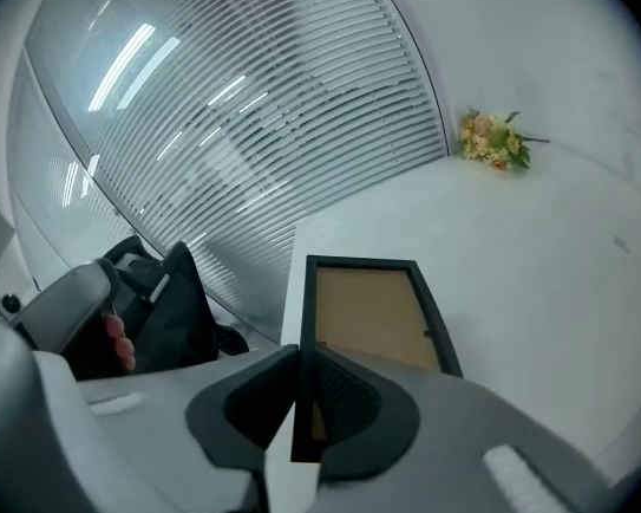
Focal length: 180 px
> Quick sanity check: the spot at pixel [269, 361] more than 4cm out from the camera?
Yes.
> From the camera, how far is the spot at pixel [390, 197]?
42.4cm.
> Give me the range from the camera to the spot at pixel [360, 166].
47.8cm.
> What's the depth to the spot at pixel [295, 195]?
52.4cm.
